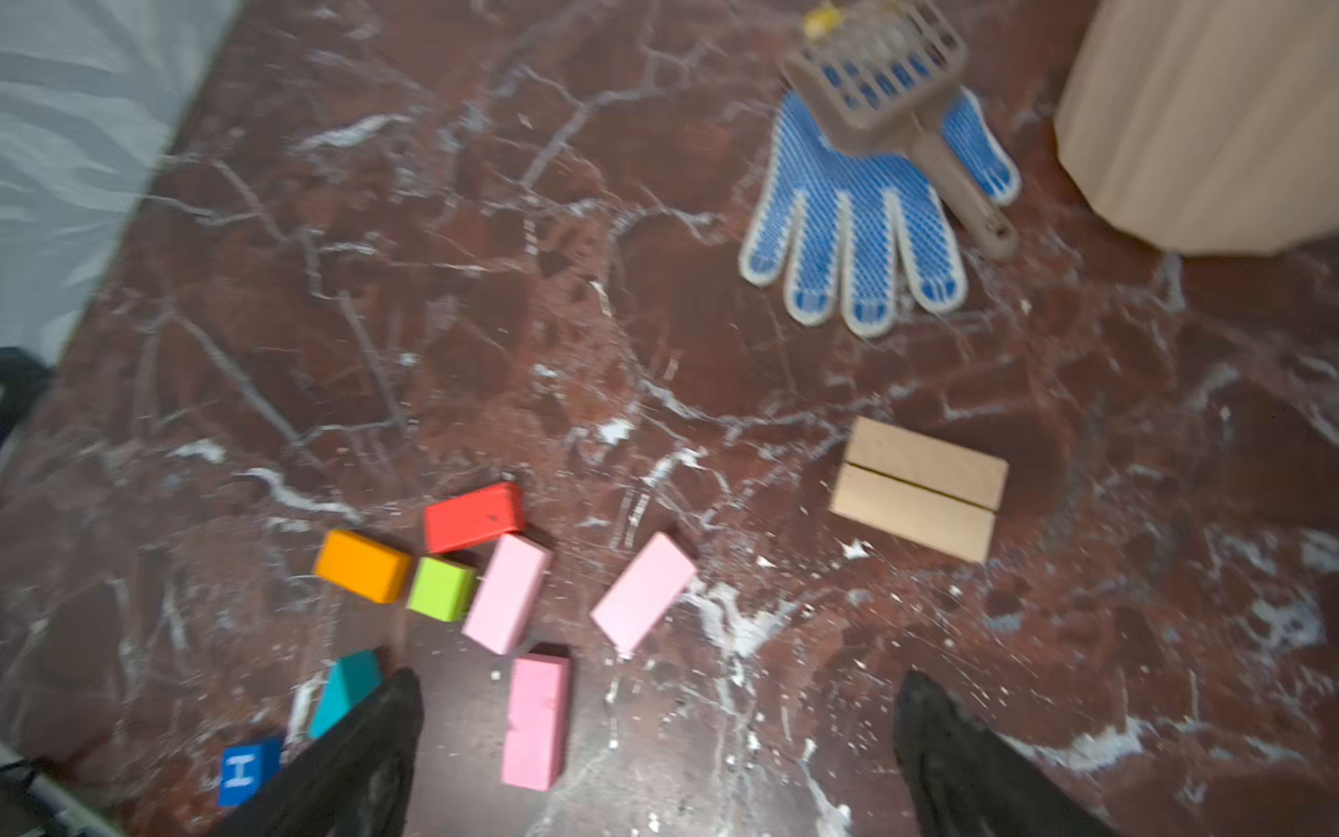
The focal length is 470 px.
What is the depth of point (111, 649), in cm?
35.5
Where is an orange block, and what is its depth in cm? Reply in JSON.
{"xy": [356, 562], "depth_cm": 31.0}
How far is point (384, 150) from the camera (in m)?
0.410
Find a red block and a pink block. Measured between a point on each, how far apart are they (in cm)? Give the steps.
Red block: pixel (467, 521), depth: about 30.0 cm
Pink block: pixel (662, 570), depth: about 26.9 cm
Gap across the image: about 12.4 cm
Depth gap = 30.0 - 26.9 = 3.1 cm
Straight-line distance = sqrt(gap across the image^2 + depth gap^2) = sqrt(12.4^2 + 3.1^2) = 12.8 cm
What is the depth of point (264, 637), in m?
0.330
